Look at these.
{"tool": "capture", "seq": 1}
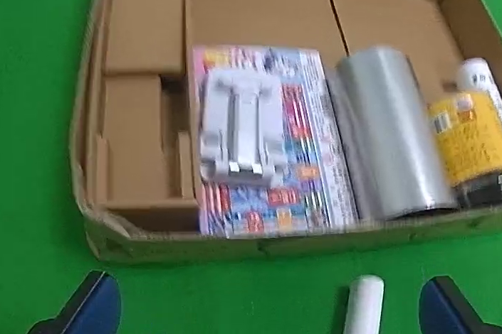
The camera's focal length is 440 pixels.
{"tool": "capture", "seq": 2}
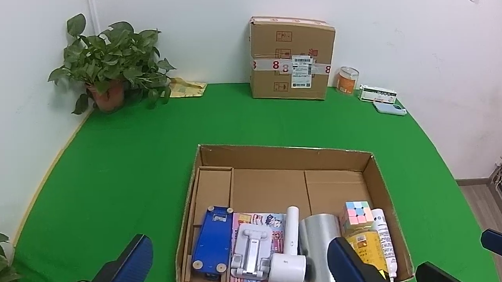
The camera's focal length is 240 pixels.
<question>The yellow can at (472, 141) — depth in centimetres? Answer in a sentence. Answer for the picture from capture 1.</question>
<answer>The camera depth at the yellow can at (472, 141) is 34.3 cm.</answer>
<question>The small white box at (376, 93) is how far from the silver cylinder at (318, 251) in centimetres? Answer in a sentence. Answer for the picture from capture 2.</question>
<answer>Going straight from the silver cylinder at (318, 251) to the small white box at (376, 93) covers 78.1 cm.</answer>
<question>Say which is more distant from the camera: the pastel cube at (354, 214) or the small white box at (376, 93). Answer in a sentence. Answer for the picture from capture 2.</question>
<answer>Between the pastel cube at (354, 214) and the small white box at (376, 93), the one lying at greater depth is the small white box.</answer>
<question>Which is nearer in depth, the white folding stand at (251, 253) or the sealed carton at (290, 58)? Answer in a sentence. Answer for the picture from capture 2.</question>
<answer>For the white folding stand at (251, 253) versus the sealed carton at (290, 58), closer to the camera is the white folding stand.</answer>
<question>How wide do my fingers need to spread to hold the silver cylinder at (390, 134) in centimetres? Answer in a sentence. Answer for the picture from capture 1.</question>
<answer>The silver cylinder at (390, 134) has a width of 7.4 cm.</answer>
